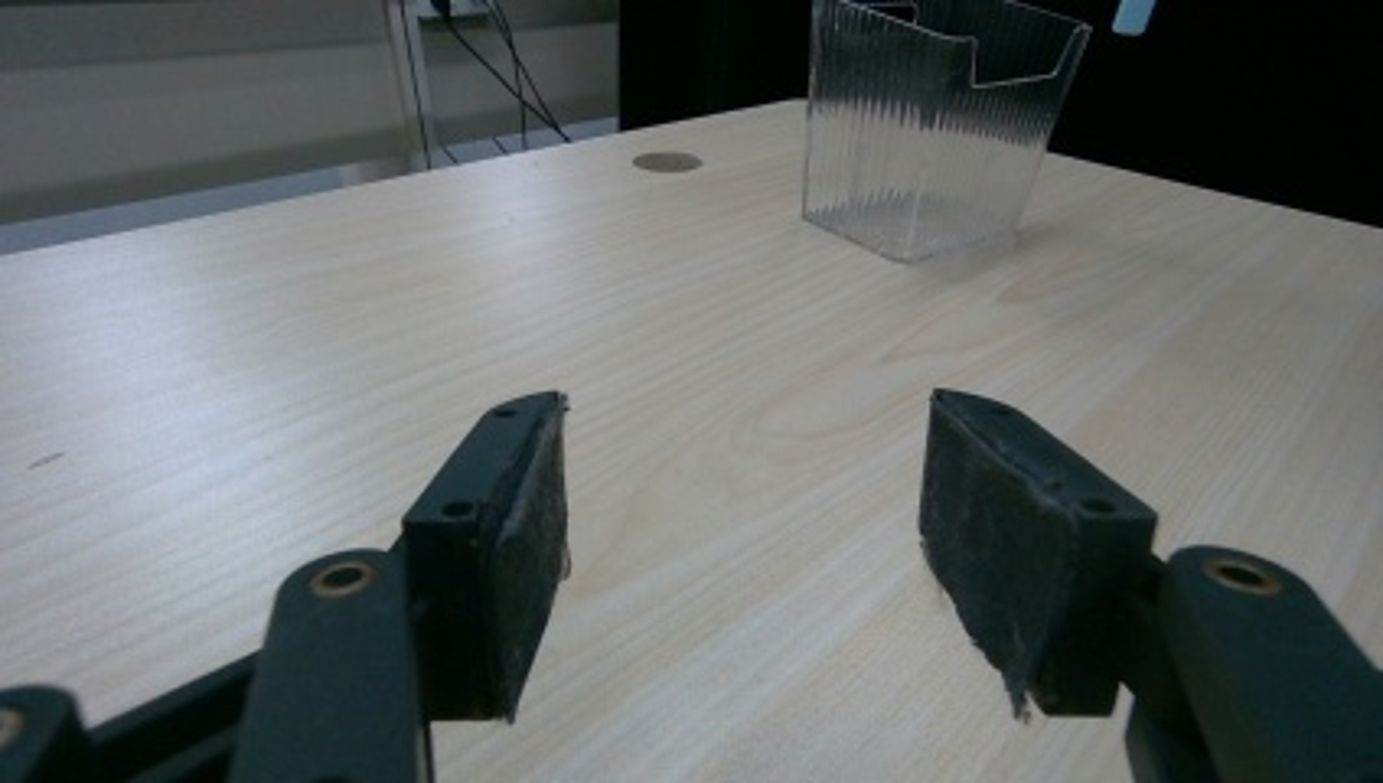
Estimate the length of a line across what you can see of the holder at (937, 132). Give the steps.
Actual size ≈ 12.2 cm
Edge pixels: (806, 124), (1047, 136)
Size in the image = √((1047 - 806)² + (136 - 124)²) = 241 px
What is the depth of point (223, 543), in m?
0.185
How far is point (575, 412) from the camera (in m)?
0.240
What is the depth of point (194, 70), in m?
1.237
